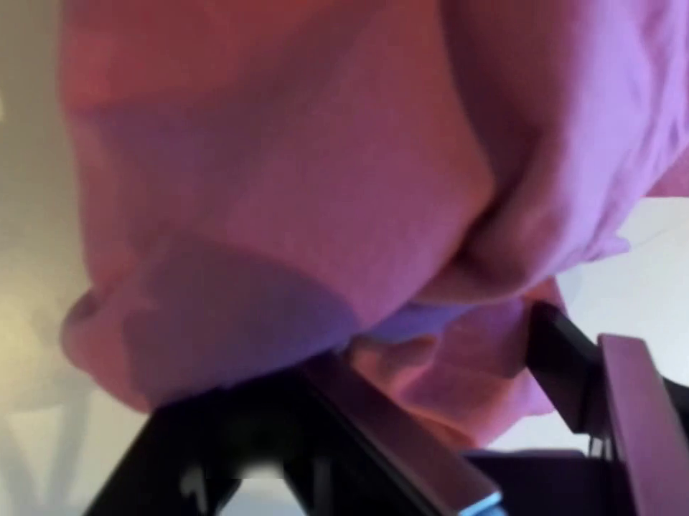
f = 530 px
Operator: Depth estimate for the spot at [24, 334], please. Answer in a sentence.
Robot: It's roughly 5.5 in from the lens.
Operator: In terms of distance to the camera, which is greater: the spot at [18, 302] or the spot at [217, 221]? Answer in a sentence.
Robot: The spot at [18, 302] is deeper.
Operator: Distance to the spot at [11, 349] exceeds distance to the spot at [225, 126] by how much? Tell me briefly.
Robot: 1.8 in behind.
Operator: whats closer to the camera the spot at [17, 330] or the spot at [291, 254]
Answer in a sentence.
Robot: The spot at [291, 254] is the nearer one.
